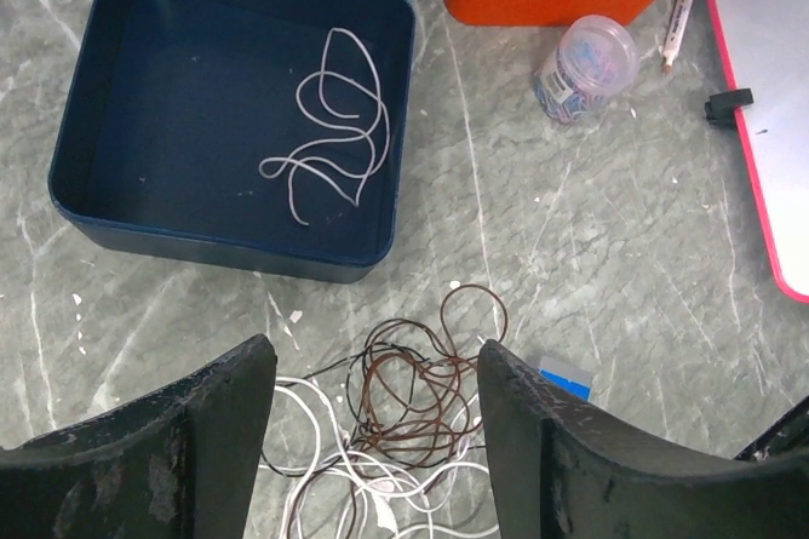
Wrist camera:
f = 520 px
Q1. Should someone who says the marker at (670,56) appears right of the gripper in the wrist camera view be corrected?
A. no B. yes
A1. A

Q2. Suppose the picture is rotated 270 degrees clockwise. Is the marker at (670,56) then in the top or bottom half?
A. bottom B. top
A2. B

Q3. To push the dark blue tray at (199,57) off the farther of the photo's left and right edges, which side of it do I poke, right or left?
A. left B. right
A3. A

